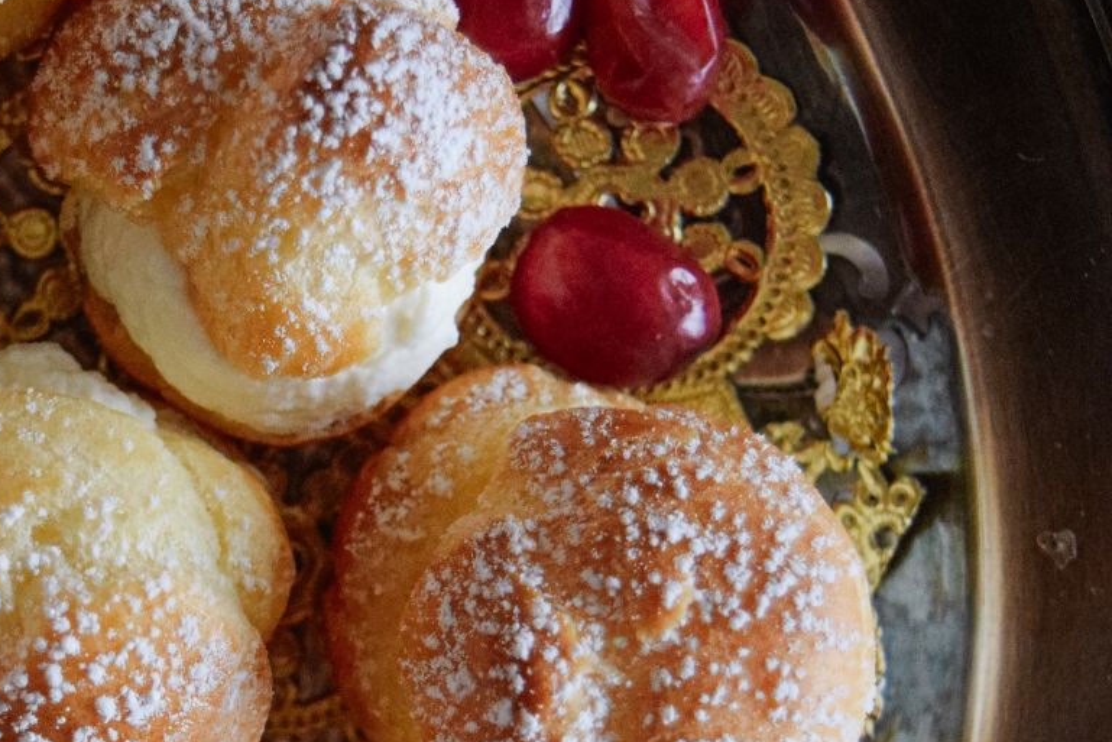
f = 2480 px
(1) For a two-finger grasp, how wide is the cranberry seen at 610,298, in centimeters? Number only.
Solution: 1.7
